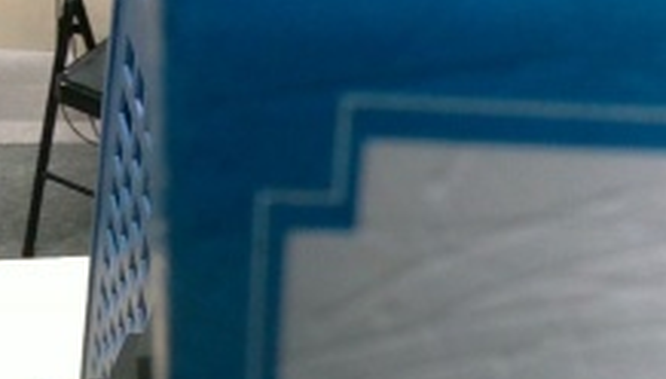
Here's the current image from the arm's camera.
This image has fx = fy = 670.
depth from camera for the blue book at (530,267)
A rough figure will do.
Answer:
roughly 52 millimetres
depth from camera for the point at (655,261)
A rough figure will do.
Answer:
roughly 53 millimetres
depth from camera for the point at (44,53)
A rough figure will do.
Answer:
roughly 1648 millimetres
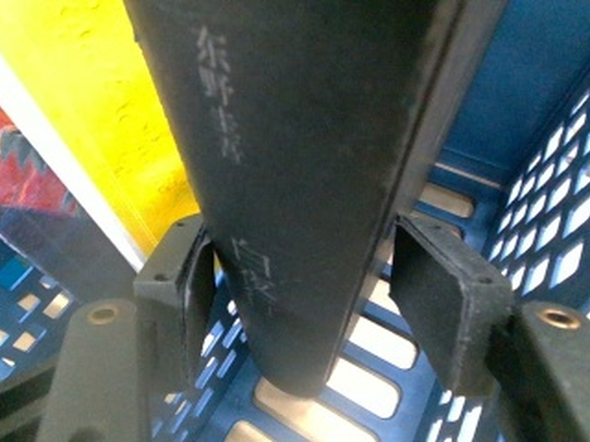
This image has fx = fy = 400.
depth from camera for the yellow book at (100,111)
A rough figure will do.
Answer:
roughly 104 millimetres
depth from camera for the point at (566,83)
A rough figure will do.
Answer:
roughly 195 millimetres
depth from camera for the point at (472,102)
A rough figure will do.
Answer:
roughly 223 millimetres
